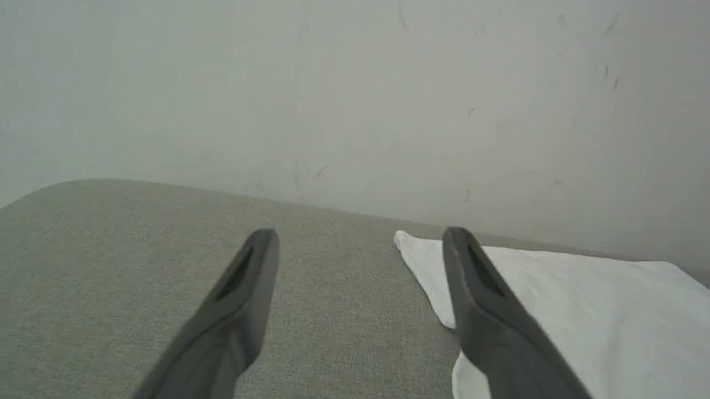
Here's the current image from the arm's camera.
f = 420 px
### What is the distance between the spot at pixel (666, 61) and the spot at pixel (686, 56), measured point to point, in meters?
0.026m or so.

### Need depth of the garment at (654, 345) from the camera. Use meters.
I'd say 0.353m.

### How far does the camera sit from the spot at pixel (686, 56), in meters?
0.518m, roughly.

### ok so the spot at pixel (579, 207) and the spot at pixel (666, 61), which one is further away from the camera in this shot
The spot at pixel (579, 207) sits farther back.

